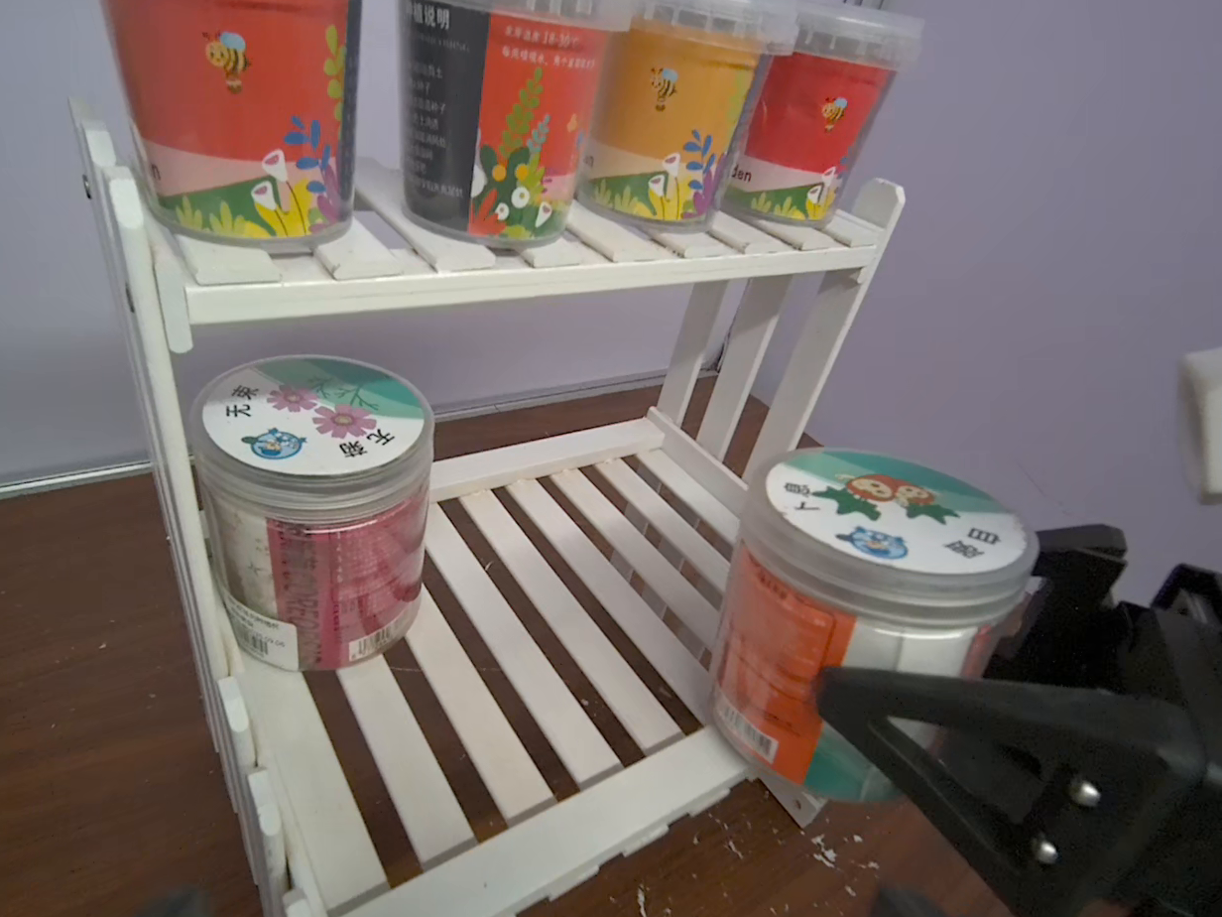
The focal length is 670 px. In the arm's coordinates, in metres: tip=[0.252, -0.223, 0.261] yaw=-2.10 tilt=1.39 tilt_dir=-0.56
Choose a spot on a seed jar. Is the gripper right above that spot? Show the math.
Seed jar: pixel (870, 602)
Where the gripper would land: below the picture
Error right in the picture ≈ 0.106 m
Error up in the picture ≈ 0.096 m
Picture right, in the arm's axes = (cos(yaw), sin(yaw)) = (cos(-2.10), sin(-2.10)) = (-0.505, -0.863)
Picture up, in the arm's axes = (-sin(yaw), cos(yaw)) = (0.863, -0.505)
Move = error right × picture right + error up × picture up = 0.106 × (-0.505, -0.863) + 0.096 × (0.863, -0.505) = (0.029, -0.140) m
Target = tip + move = (0.252, -0.223) + (0.029, -0.140) = (0.281, -0.363) m
Length of the move = √(0.029² + (-0.140)²) = 0.143 m
Lined up (within 0.02 m)? 0.143 ≥ 0.02, so no
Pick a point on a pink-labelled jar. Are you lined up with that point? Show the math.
Pink-labelled jar: pixel (315, 522)
Where the gripper would land: below the picture
Error right in the picture ≈ -0.060 m
Error up in the picture ≈ 0.131 m
Picture right, in the arm's axes = (cos(yaw), sin(yaw)) = (cos(-2.10), sin(-2.10)) = (-0.505, -0.863)
Picture up, in the arm's axes = (-sin(yaw), cos(yaw)) = (0.863, -0.505)
Move = error right × picture right + error up × picture up = -0.060 × (-0.505, -0.863) + 0.131 × (0.863, -0.505) = (0.143, -0.014) m
Target = tip + move = (0.252, -0.223) + (0.143, -0.014) = (0.395, -0.237) m
Length of the move = √(0.143² + (-0.014)²) = 0.144 m
Lined up (within 0.02 m)? 0.144 ≥ 0.02, so no
